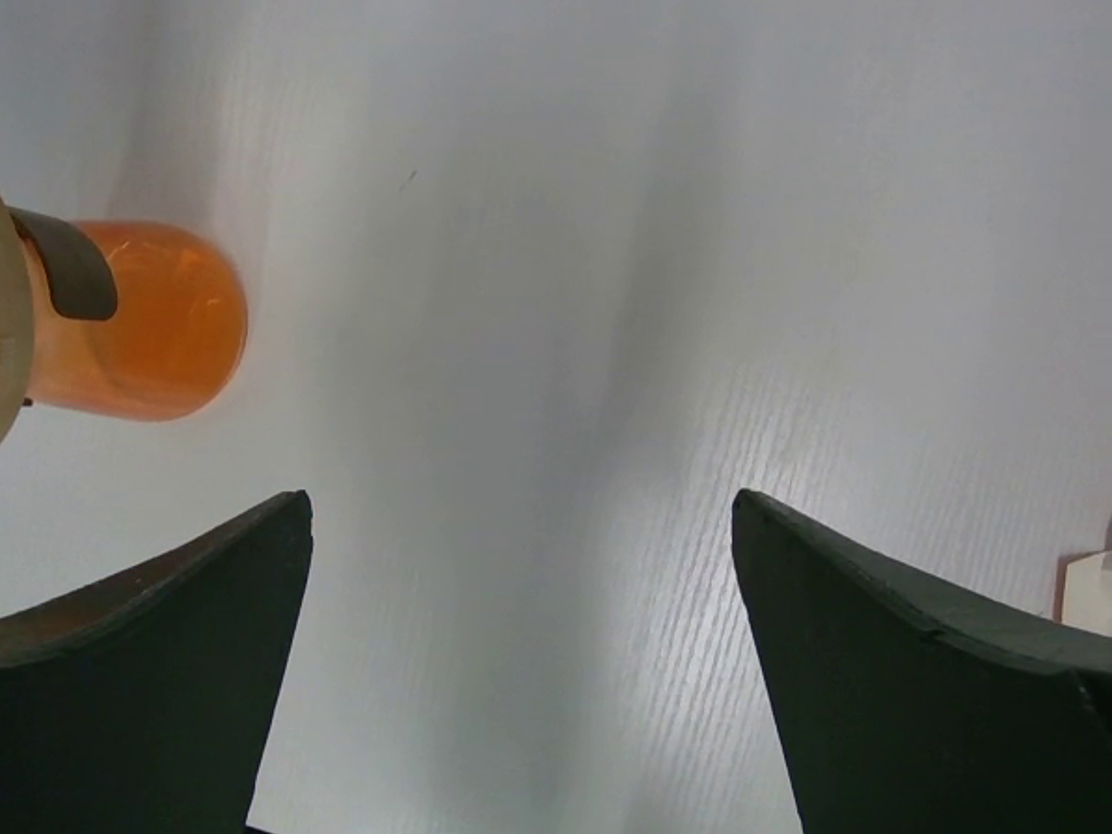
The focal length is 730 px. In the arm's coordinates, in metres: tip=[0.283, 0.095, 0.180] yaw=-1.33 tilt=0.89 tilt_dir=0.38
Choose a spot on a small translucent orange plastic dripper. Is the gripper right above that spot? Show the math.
Small translucent orange plastic dripper: pixel (153, 362)
Where the gripper would land: (587, 458)
Error right in the image ≈ -0.165 m
Error up in the image ≈ 0.040 m
Image right, in the arm's axes = (cos(yaw), sin(yaw)) = (cos(-1.33), sin(-1.33)) = (0.238, -0.971)
Image up, in the arm's axes = (-sin(yaw), cos(yaw)) = (0.971, 0.238)
Move = error right · image right + error up · image up = -0.165 · (0.238, -0.971) + 0.040 · (0.971, 0.238) = (0.000, 0.170) m
New position = tip + move = (0.283, 0.095) + (0.000, 0.170) = (0.283, 0.265) m
Distance to move = √(0.000² + 0.170²) = 0.170 m
Lined up (within 0.02 m)? 0.170 ≥ 0.02, so no
